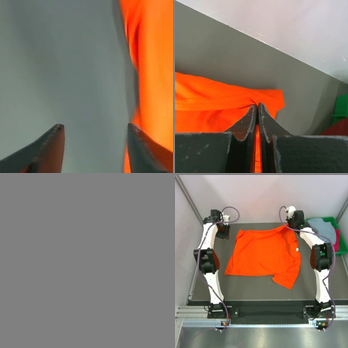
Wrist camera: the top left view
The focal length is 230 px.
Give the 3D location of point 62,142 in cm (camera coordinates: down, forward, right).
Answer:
(3.6, 14.0, -1.5)

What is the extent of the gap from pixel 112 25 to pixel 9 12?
0.359 ft

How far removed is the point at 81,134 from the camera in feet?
0.938

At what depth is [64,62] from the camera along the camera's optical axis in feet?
0.844

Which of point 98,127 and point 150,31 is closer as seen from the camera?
point 150,31

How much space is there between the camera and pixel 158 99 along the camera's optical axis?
25.6cm

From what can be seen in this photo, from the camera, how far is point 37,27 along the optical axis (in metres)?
0.247

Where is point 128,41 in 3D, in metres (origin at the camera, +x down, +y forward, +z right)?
(-0.047, 0.238, 0.045)

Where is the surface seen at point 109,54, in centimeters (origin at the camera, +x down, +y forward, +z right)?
(-3.5, 25.1, 2.6)

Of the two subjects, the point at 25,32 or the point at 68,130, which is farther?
the point at 68,130

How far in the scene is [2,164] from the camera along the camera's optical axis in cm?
8.1

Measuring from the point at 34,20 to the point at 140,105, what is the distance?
5.98 inches

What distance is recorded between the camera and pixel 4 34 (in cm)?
25.2

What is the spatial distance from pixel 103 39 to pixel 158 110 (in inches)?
4.08

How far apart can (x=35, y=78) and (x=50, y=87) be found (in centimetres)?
2.0

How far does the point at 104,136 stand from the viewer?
285 millimetres

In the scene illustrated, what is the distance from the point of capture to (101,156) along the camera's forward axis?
295mm

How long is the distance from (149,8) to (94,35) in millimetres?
62

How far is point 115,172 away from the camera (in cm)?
30.2

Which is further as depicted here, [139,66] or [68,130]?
[68,130]

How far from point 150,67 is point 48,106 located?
0.129m
